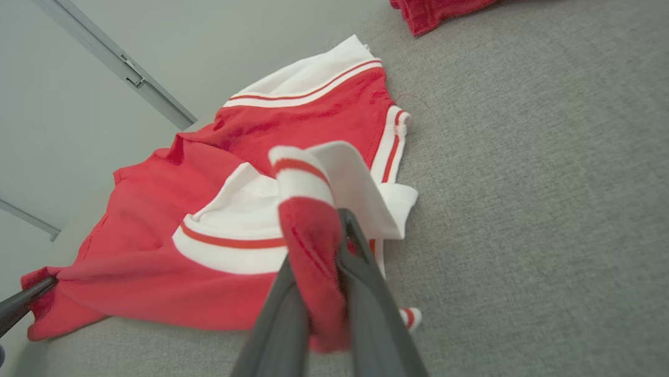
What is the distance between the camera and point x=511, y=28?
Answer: Roughly 196 mm.
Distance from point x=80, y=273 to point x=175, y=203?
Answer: Roughly 107 mm.
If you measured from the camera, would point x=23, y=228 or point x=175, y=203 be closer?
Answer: Point x=175, y=203.
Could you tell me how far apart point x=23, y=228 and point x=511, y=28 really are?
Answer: Roughly 1601 mm.
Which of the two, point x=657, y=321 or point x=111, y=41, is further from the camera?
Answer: Point x=111, y=41.
